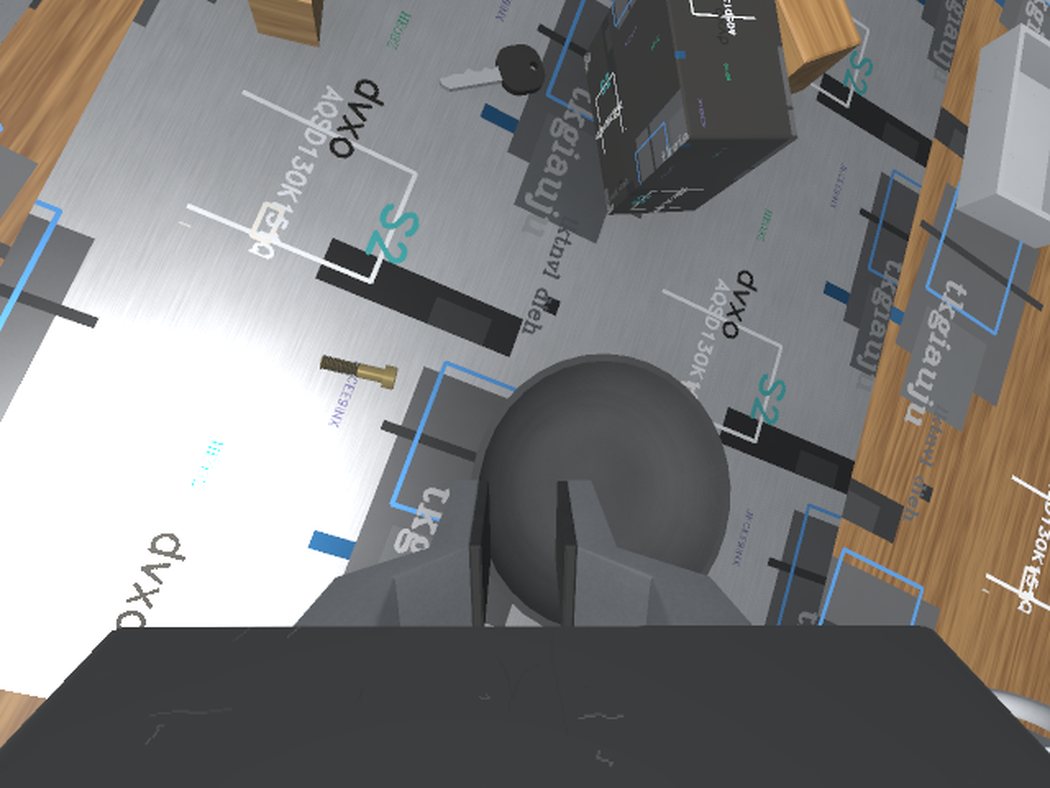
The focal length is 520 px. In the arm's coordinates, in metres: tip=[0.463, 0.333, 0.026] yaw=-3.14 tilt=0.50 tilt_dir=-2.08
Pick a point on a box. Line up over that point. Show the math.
Box: at (686, 99)
Where the gripper would land: (477, 490)
Offset right in the image ≈ 0.064 m
Offset up in the image ≈ 0.135 m
Image right, in the arm's axes = (cos(yaw), sin(yaw)) = (cos(-3.14), sin(-3.14)) = (-1.000, -0.002)
Image up, in the arm's axes = (-sin(yaw), cos(yaw)) = (0.002, -1.000)
Move = offset right × image right + offset up × image up = 0.064 × (-1.000, -0.002) + 0.135 × (0.002, -1.000) = (-0.064, -0.135) m
Target = tip + move = (0.463, 0.333) + (-0.064, -0.135) = (0.399, 0.198) m
Distance to move = √((-0.064)² + (-0.135)²) = 0.149 m
Already lined up (within 0.02 m)? 0.149 ≥ 0.02, so no
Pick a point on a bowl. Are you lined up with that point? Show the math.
Bowl: at (611, 445)
Where the gripper would land: (477, 490)
Offset right in the image ≈ 0.064 m
Offset up in the image ≈ 0.015 m
Image right, in the arm's axes = (cos(yaw), sin(yaw)) = (cos(-3.14), sin(-3.14)) = (-1.000, -0.002)
Image up, in the arm's axes = (-sin(yaw), cos(yaw)) = (0.002, -1.000)
Move = offset right × image right + offset up × image up = 0.064 × (-1.000, -0.002) + 0.015 × (0.002, -1.000) = (-0.064, -0.015) m
Target = tip + move = (0.463, 0.333) + (-0.064, -0.015) = (0.399, 0.318) m
Distance to move = √((-0.064)² + (-0.015)²) = 0.066 m
Lined up (within 0.02 m)? 0.066 ≥ 0.02, so no
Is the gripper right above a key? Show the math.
Key: at (504, 73)
Where the gripper would land: (477, 490)
Offset right in the image ≈ 0.014 m
Offset up in the image ≈ 0.180 m
Image right, in the arm's axes = (cos(yaw), sin(yaw)) = (cos(-3.14), sin(-3.14)) = (-1.000, -0.002)
Image up, in the arm's axes = (-sin(yaw), cos(yaw)) = (0.002, -1.000)
Move = offset right × image right + offset up × image up = 0.014 × (-1.000, -0.002) + 0.180 × (0.002, -1.000) = (-0.014, -0.180) m
Target = tip + move = (0.463, 0.333) + (-0.014, -0.180) = (0.449, 0.153) m
Distance to move = √((-0.014)² + (-0.180)²) = 0.181 m
Lined up (within 0.02 m)? 0.181 ≥ 0.02, so no
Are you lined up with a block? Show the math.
Block: at (814, 38)
Where the gripper would land: (477, 490)
Offset right in the image ≈ 0.150 m
Offset up in the image ≈ 0.199 m
Image right, in the arm's axes = (cos(yaw), sin(yaw)) = (cos(-3.14), sin(-3.14)) = (-1.000, -0.002)
Image up, in the arm's axes = (-sin(yaw), cos(yaw)) = (0.002, -1.000)
Move = offset right × image right + offset up × image up = 0.150 × (-1.000, -0.002) + 0.199 × (0.002, -1.000) = (-0.150, -0.199) m
Target = tip + move = (0.463, 0.333) + (-0.150, -0.199) = (0.313, 0.134) m
Distance to move = √((-0.150)² + (-0.199)²) = 0.249 m
Lined up (within 0.02 m)? 0.249 ≥ 0.02, so no
